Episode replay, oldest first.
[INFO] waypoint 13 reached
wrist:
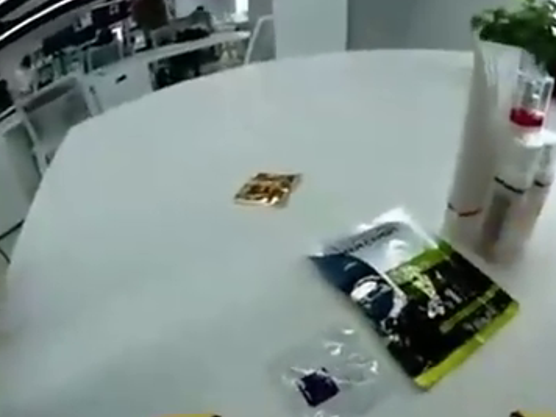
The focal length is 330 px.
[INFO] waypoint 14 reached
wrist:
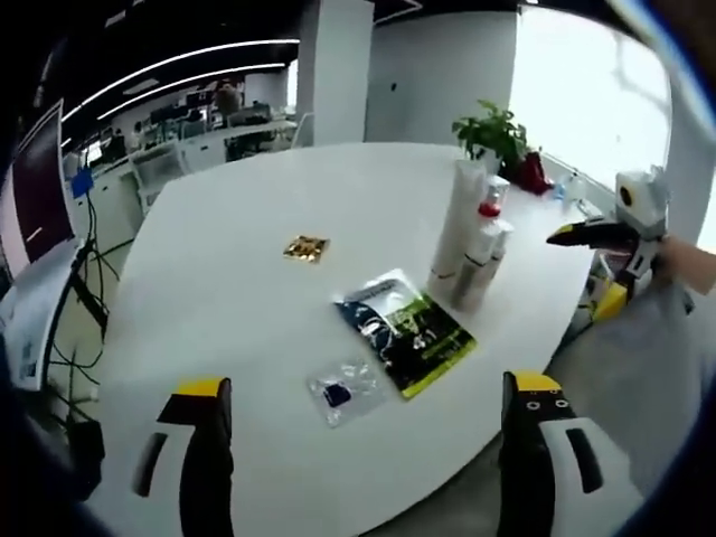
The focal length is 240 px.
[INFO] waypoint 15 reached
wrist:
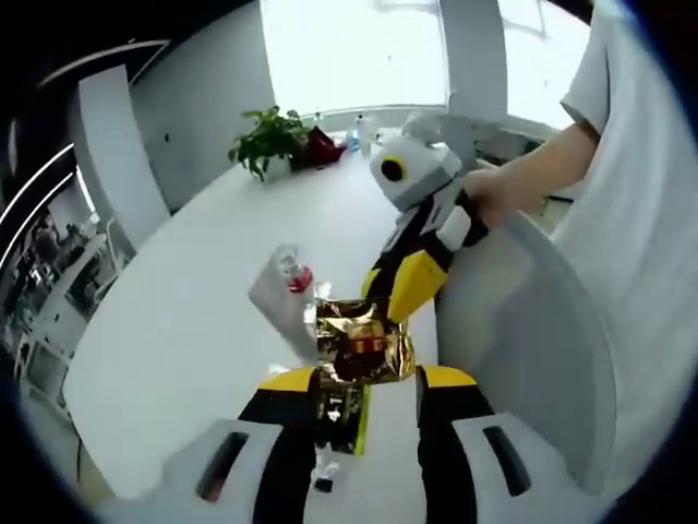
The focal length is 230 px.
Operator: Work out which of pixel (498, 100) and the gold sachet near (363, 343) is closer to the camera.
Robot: The gold sachet near (363, 343)
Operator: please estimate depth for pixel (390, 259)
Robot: About 22.1 centimeters
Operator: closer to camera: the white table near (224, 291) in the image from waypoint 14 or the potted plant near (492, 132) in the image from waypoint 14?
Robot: The white table
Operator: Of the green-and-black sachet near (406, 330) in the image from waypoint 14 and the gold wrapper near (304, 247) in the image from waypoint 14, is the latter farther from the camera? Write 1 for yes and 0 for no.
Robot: 1
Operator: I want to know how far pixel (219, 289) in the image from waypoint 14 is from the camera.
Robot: About 30.6 centimeters
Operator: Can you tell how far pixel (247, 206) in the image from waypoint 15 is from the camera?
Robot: About 80.5 centimeters
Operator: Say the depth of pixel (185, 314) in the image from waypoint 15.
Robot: About 43.1 centimeters
